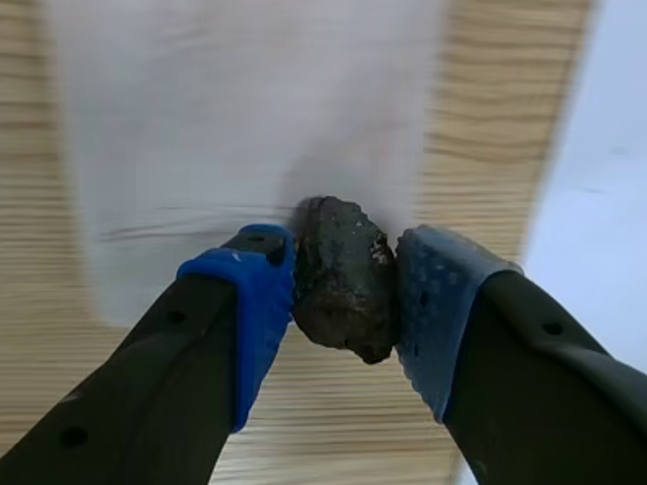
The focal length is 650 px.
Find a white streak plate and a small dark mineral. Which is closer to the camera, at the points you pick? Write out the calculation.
White streak plate: pixel (234, 54), depth: about 10.6 cm
Small dark mineral: pixel (342, 270), depth: about 12.9 cm
Comparison: 10.6 < 12.9
Answer: white streak plate
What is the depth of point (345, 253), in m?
0.13
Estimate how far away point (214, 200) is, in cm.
12.2
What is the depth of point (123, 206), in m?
0.12
